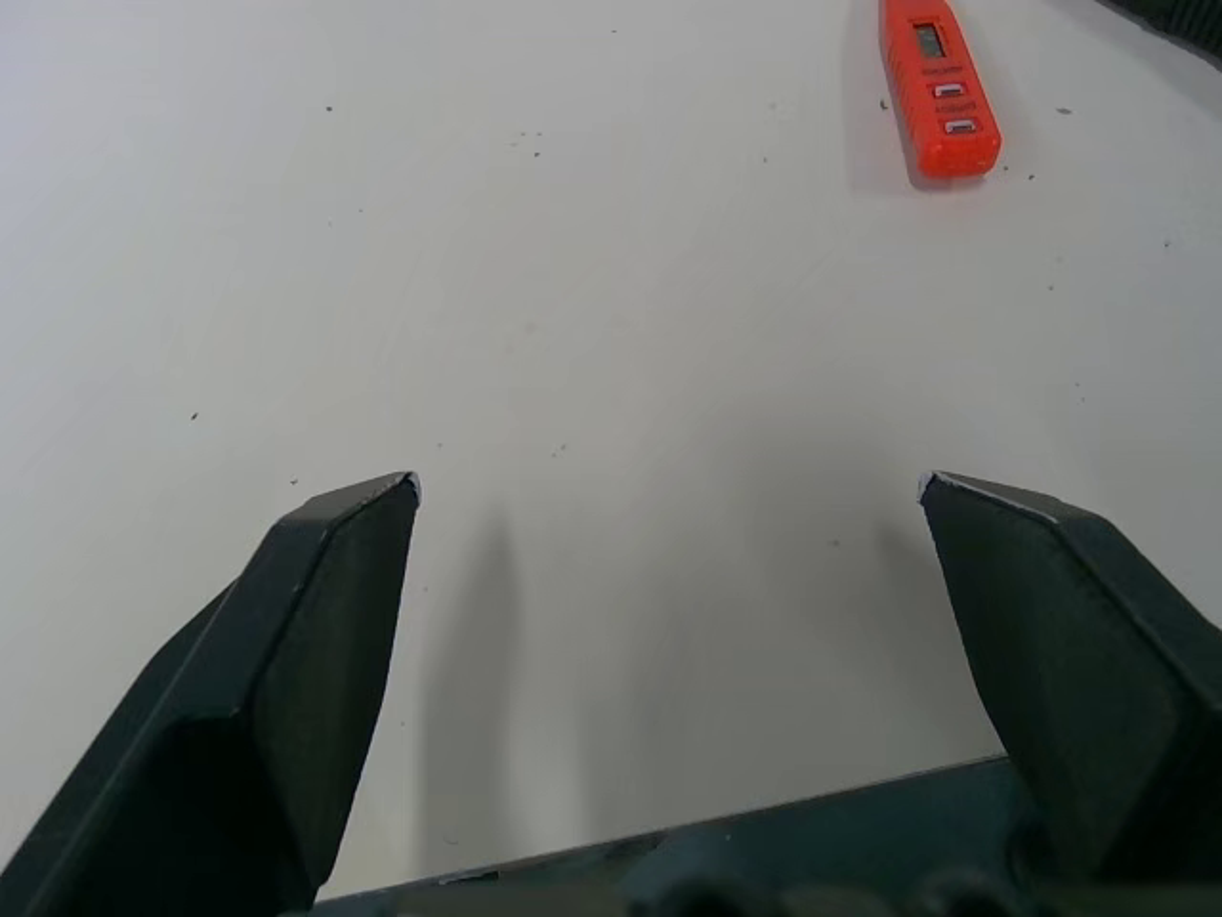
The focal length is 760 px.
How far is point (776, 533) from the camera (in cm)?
12.9
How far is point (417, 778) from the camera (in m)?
0.118
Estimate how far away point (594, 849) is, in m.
0.110
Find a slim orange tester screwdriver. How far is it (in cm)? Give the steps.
Position in the image: (948, 115)
Opposite edges: (900, 97), (977, 73)
Size in pixels = √((977 - 900)² + (97 - 73)²) = 81 px
Real size ≈ 1.8 cm
Distance = focal length × real size / size in pixels = 760 × 1.8 / 81 = 16.9 cm
